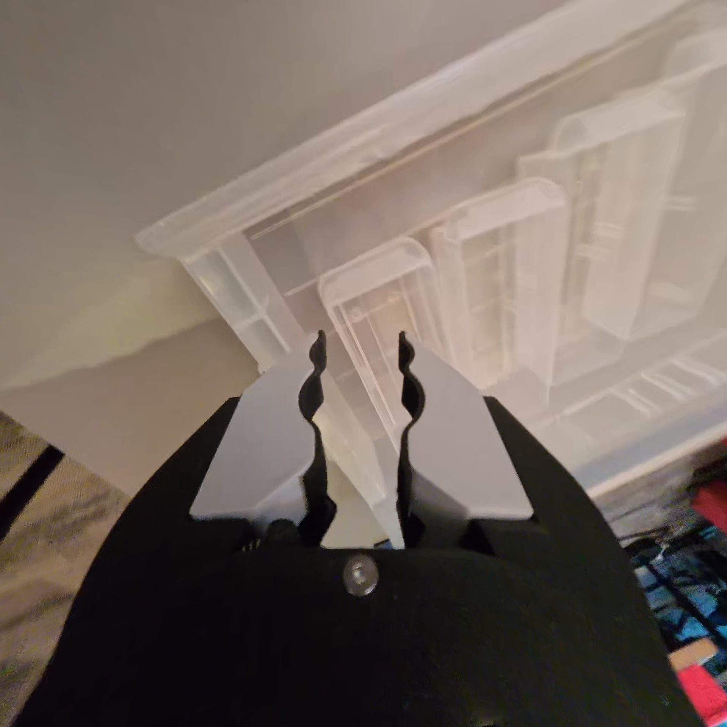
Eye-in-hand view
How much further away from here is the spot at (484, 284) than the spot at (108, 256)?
~5.7 centimetres.
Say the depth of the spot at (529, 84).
~15.3 centimetres.
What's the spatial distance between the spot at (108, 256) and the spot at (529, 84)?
~22.6 centimetres.
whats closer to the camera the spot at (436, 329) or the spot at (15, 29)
The spot at (15, 29).
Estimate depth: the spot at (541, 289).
~21.5 centimetres.
